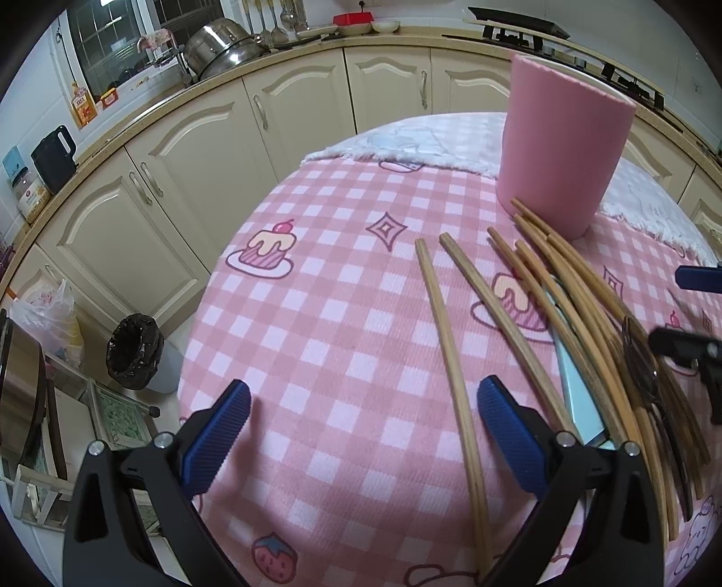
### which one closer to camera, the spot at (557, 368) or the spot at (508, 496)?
spot at (508, 496)

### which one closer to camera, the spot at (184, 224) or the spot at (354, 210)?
spot at (354, 210)

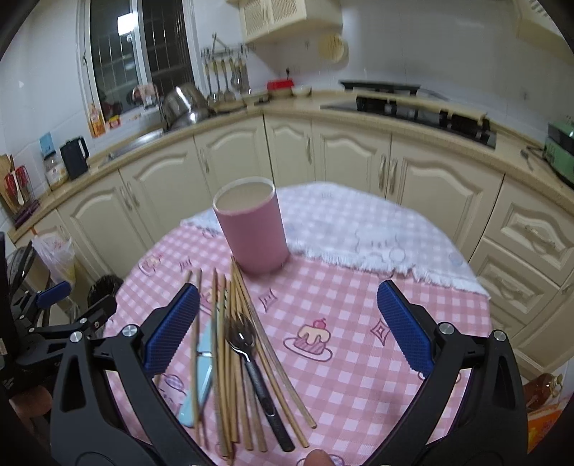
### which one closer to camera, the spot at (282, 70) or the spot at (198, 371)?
spot at (198, 371)

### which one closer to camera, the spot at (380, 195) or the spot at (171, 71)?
spot at (380, 195)

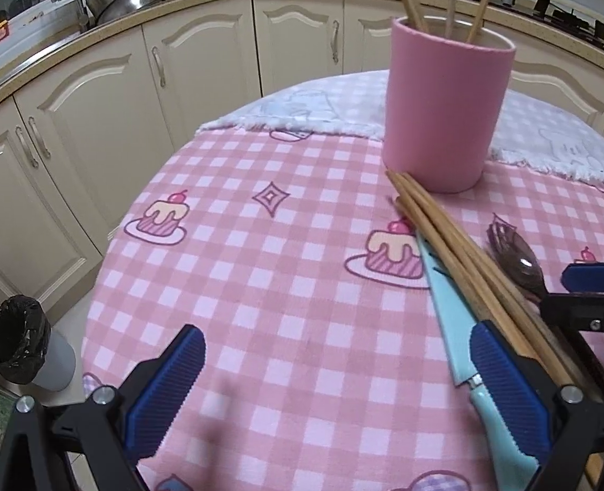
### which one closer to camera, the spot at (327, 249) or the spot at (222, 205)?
spot at (327, 249)

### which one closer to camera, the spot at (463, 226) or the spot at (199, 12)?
spot at (463, 226)

